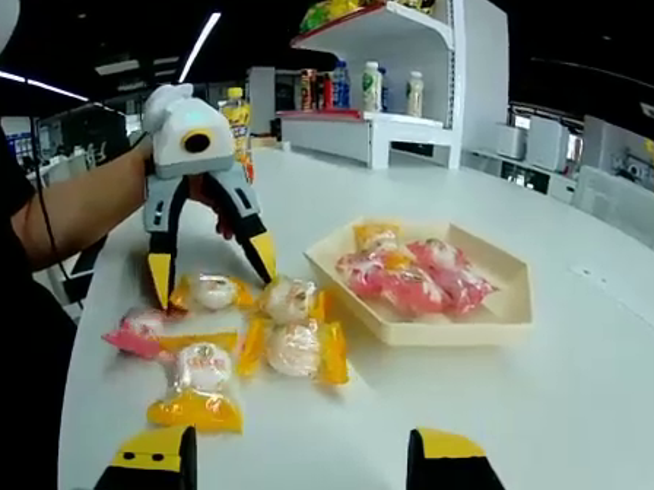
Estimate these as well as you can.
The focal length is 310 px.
<question>How far off is the spot at pixel (558, 352) from the spot at pixel (159, 292), in metres?</question>
<answer>Looks like 0.335 metres.</answer>
<question>I'm trying to figure out if the spot at pixel (311, 206) or the spot at pixel (142, 311) is closer to the camera. Which?</question>
<answer>The closer one is the spot at pixel (142, 311).</answer>
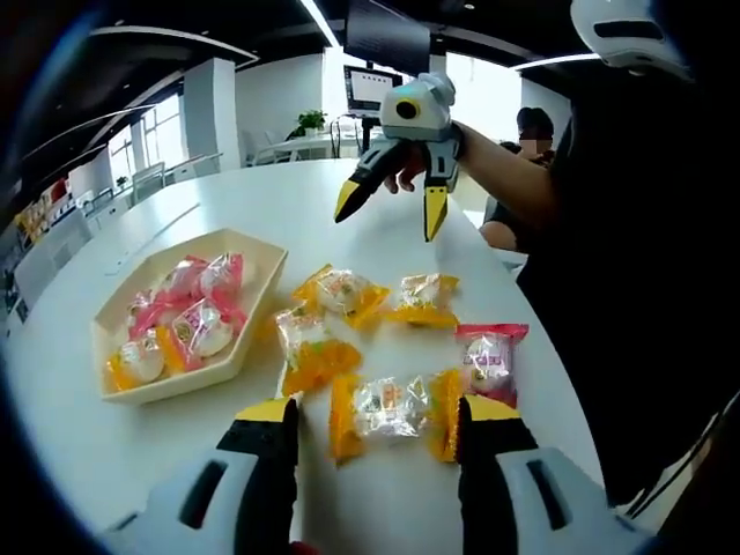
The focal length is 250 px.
<question>How far off is the spot at pixel (249, 100) from the spot at pixel (429, 408), in metres?</question>
<answer>Looks like 4.625 metres.</answer>
<question>I'm trying to figure out if the spot at pixel (429, 408) or the spot at pixel (249, 100) is closer to the camera. Which?</question>
<answer>The closer one is the spot at pixel (429, 408).</answer>
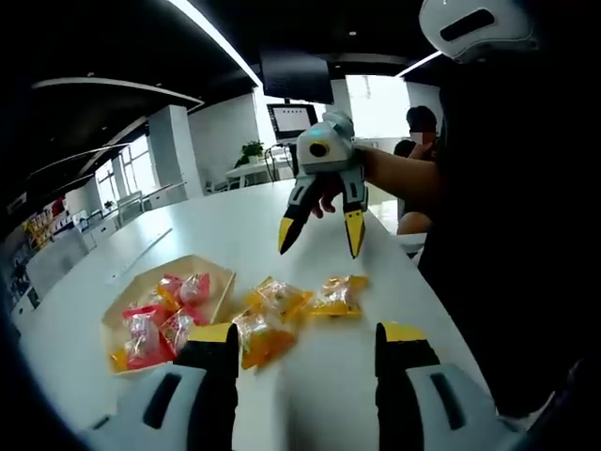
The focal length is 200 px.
<question>How far off is the spot at pixel (338, 85) from the spot at pixel (365, 340), in metres?</question>
<answer>Looks like 4.687 metres.</answer>
<question>I'm trying to figure out if the spot at pixel (365, 340) or the spot at pixel (427, 85) is closer to the camera. Which?</question>
<answer>The closer one is the spot at pixel (365, 340).</answer>
